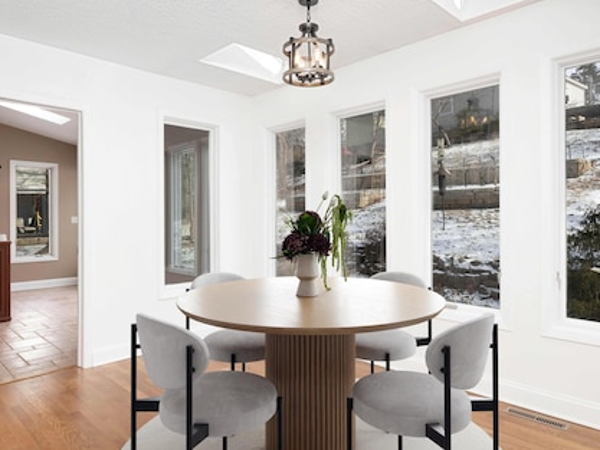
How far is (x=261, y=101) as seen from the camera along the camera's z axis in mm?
4717

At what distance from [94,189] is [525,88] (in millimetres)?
3296

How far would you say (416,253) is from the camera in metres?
3.41

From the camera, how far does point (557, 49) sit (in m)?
2.66

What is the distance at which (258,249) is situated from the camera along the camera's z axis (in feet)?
15.7

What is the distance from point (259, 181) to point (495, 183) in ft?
8.22

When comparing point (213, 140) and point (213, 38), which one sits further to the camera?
point (213, 140)

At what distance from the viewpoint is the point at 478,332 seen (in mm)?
1624

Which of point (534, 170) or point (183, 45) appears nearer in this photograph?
point (534, 170)

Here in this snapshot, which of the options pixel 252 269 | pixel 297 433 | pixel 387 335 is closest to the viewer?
pixel 297 433

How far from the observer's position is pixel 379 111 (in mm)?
3770

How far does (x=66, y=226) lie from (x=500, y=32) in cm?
748

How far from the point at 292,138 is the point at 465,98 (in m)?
1.89

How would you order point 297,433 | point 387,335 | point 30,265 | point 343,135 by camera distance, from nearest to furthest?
point 297,433
point 387,335
point 343,135
point 30,265

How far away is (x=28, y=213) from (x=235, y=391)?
7.30 m

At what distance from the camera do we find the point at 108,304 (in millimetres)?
3768

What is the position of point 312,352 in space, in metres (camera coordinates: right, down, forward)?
(0.06, 0.59, 2.07)

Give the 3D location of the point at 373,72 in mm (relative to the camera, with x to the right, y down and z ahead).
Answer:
(608, -1267, 3652)

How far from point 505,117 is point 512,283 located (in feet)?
3.57

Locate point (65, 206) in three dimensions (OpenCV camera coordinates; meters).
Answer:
(-4.13, -0.34, 7.84)

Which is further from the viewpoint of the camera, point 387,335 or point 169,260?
point 169,260

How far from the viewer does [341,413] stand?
211cm

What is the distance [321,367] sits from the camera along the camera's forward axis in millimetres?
2073
